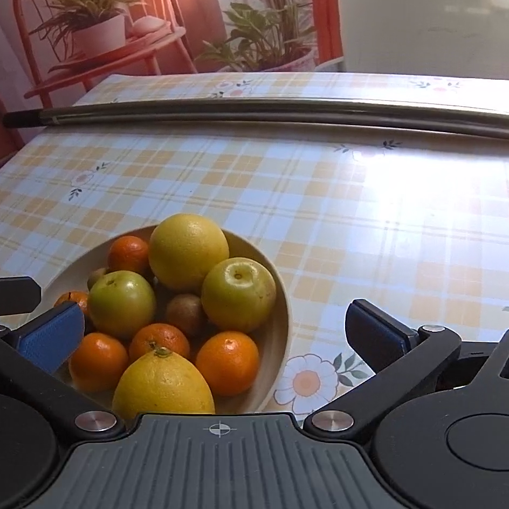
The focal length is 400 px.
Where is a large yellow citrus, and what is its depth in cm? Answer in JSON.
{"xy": [186, 244], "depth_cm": 26.3}
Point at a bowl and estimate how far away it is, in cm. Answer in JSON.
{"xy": [274, 336], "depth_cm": 23.2}
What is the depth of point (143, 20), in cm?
96.6
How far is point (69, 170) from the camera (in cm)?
48.9
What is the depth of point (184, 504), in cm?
3.9
